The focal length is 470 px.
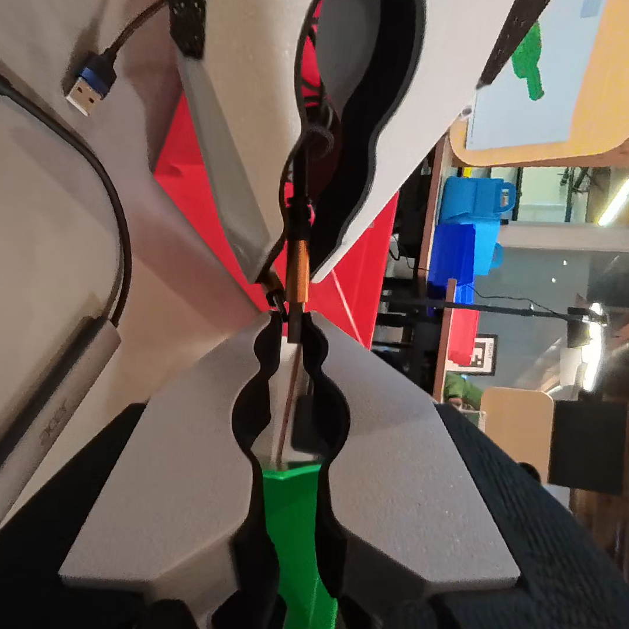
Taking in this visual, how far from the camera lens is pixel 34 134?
8.39 inches

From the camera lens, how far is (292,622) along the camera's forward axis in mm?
488

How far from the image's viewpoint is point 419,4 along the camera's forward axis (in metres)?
0.098

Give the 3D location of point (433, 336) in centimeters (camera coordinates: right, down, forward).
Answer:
(45.5, 10.1, 186.2)

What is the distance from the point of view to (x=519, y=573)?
0.207ft

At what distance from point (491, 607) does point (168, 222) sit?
299mm

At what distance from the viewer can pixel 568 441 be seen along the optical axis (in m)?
1.570

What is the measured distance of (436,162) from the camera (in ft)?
6.612

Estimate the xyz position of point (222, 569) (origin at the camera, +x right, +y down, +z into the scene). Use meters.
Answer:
(-0.014, 0.038, 0.066)

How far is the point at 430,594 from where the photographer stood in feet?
0.197

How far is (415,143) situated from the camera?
118mm

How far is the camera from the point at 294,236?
5.18 inches

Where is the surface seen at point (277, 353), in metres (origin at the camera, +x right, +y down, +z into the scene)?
(-0.010, 0.011, 0.123)
